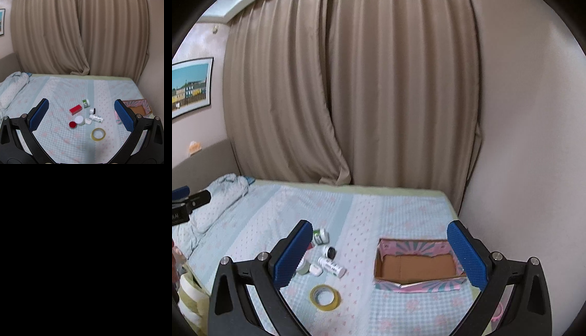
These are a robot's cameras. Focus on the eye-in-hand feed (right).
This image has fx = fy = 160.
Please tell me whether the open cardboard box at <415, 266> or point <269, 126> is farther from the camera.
Point <269, 126>.

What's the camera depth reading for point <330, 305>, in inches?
About 14.7 inches.

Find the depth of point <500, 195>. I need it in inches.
About 23.6 inches.

